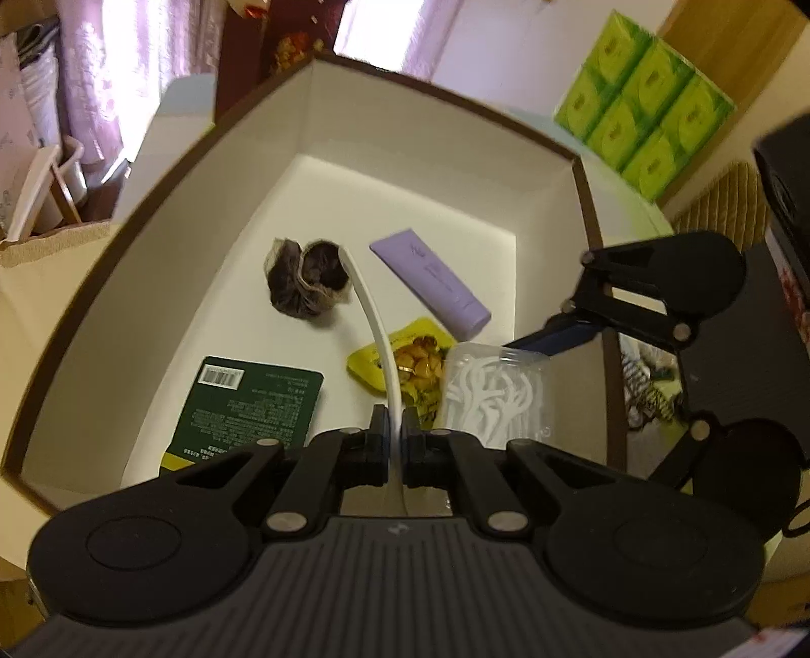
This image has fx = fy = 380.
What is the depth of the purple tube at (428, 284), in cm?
30.2
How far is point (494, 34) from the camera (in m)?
0.856
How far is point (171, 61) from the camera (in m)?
0.878
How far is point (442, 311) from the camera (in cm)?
28.3
